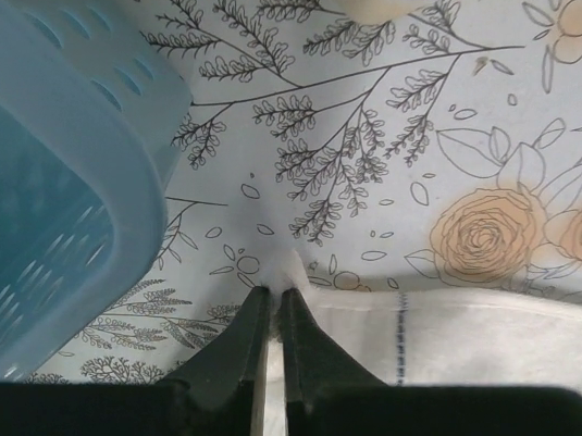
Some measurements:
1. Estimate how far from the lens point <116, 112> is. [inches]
It's roughly 2.4 in from the lens.
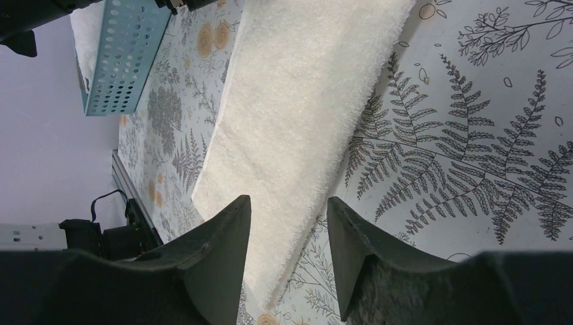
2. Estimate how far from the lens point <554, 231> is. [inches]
It's roughly 4.8 in from the lens.
